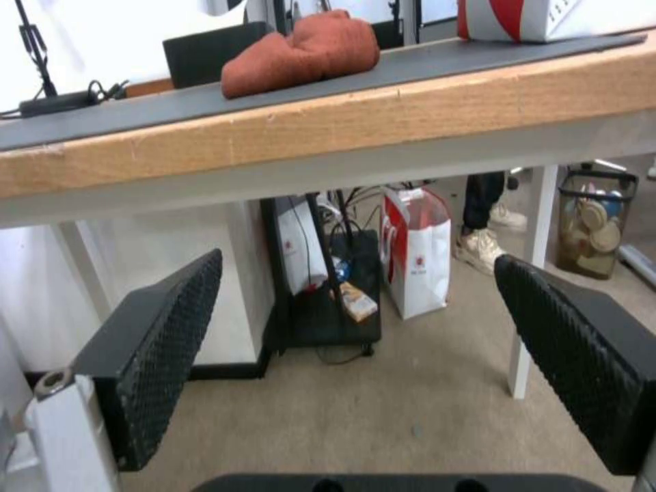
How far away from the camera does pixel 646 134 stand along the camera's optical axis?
0.737 ft

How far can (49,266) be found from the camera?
1.108 meters

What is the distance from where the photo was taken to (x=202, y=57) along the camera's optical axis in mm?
743

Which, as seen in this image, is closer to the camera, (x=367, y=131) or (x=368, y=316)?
(x=367, y=131)

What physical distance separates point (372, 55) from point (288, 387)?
0.967 meters

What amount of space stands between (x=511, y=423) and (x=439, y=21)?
2254 mm

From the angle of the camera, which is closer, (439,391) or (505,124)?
(505,124)

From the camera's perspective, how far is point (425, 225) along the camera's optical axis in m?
1.182

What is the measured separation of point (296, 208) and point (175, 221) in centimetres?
38.1

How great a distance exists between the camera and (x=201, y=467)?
959mm

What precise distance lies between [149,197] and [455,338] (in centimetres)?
111.6

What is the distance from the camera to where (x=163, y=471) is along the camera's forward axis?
96.9 cm

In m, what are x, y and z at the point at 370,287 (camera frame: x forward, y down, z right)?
(1.310, 0.118, 0.166)

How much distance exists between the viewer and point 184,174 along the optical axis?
24.1 cm

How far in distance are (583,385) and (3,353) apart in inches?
65.90

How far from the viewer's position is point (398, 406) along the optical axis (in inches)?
39.41

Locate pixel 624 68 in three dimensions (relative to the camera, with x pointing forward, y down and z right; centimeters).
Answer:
(17.6, -7.2, 15.8)

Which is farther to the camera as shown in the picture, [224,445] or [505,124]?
[224,445]

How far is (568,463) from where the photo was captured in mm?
817

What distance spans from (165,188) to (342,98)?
146 millimetres

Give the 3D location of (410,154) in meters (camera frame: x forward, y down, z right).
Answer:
(0.230, -0.048, 0.057)
